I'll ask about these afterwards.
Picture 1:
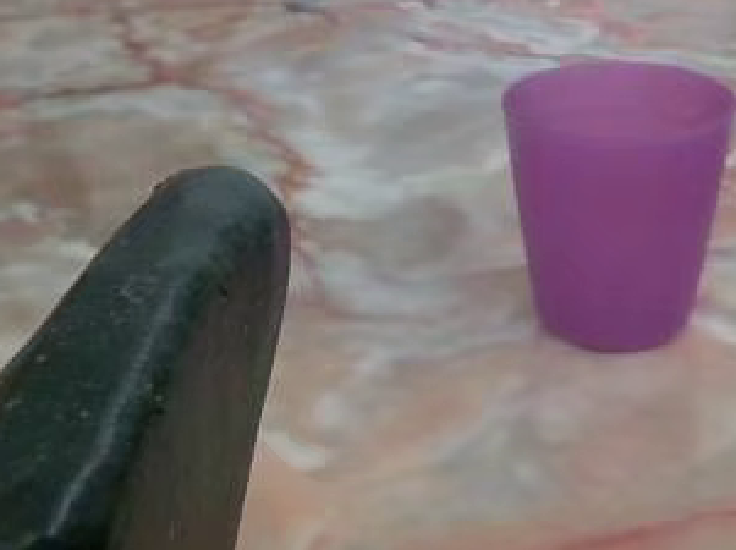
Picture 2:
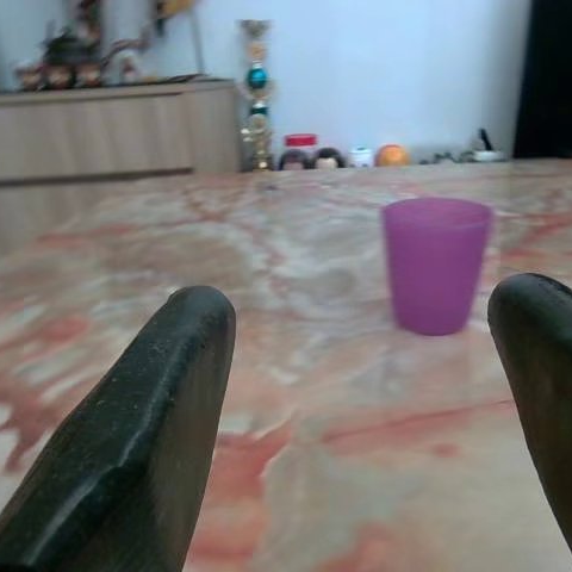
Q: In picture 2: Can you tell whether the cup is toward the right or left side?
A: Right.
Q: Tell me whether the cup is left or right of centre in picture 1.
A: Right.
